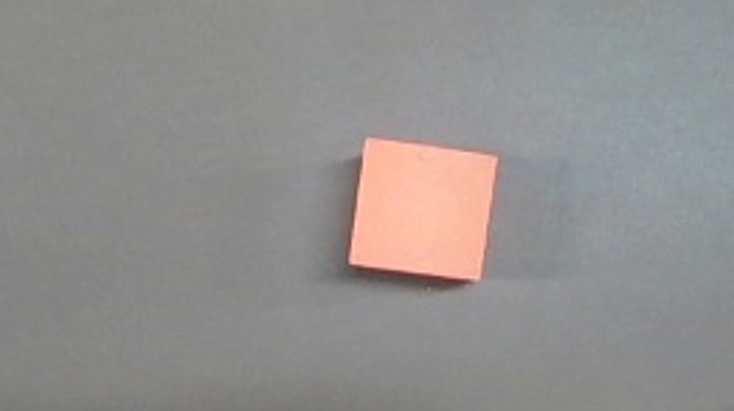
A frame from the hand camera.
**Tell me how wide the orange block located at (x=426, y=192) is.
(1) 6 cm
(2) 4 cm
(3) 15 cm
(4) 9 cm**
1

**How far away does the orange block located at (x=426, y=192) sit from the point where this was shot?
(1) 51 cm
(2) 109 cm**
1

